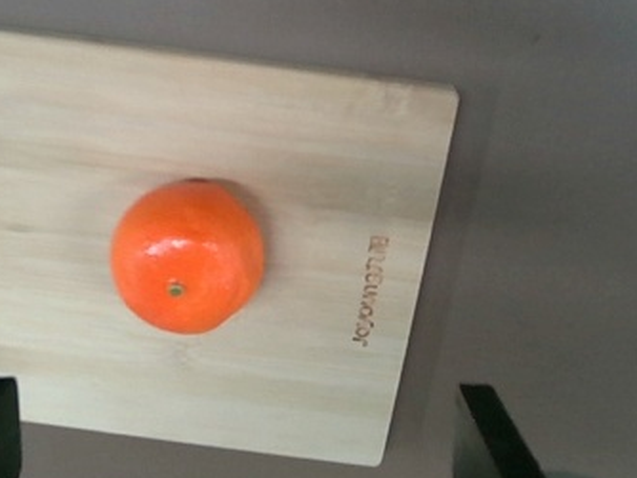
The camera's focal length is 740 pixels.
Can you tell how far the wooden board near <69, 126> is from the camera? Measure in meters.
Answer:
about 0.386 meters
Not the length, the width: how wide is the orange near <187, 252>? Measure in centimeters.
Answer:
about 7.3 centimeters
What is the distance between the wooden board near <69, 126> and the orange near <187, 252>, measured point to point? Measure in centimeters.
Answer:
about 9.7 centimeters
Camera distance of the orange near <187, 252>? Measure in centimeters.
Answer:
about 34.9 centimeters
